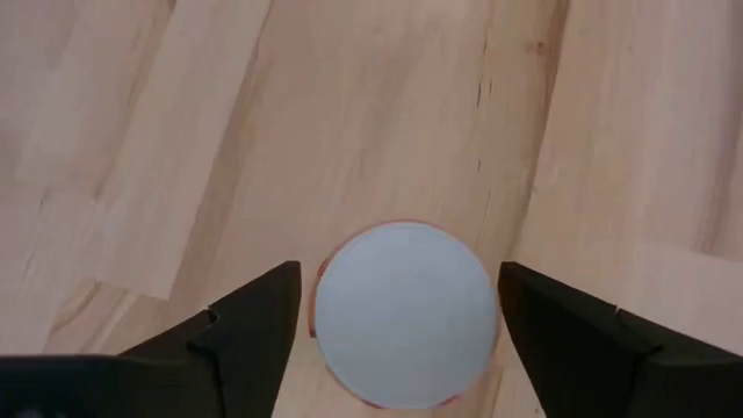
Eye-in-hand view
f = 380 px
Quick one: fingertip distance to the white cap at [404, 312]?
1. 0.040 metres
2. 0.004 metres
3. 0.019 metres
4. 0.009 metres
3.
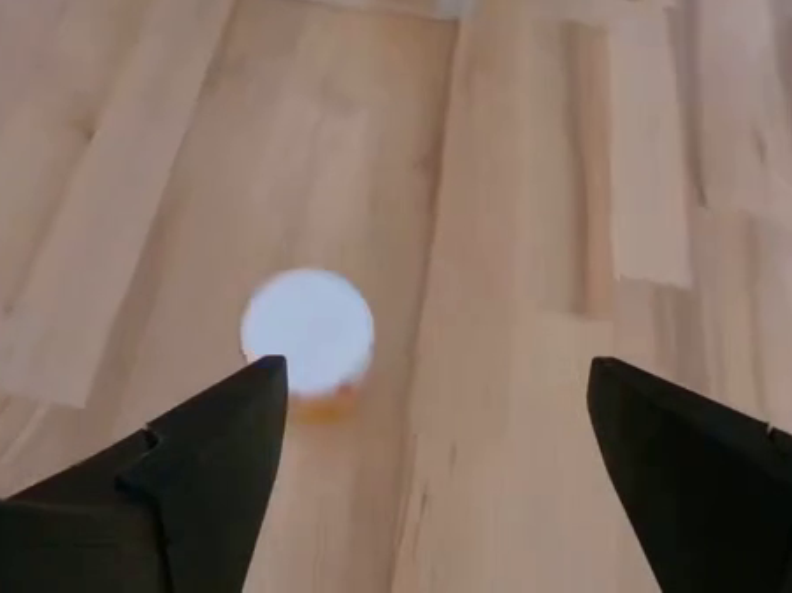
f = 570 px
Quick one: fingertip distance to the bottle?
1. 0.170 metres
2. 0.051 metres
3. 0.093 metres
4. 0.311 metres
3.
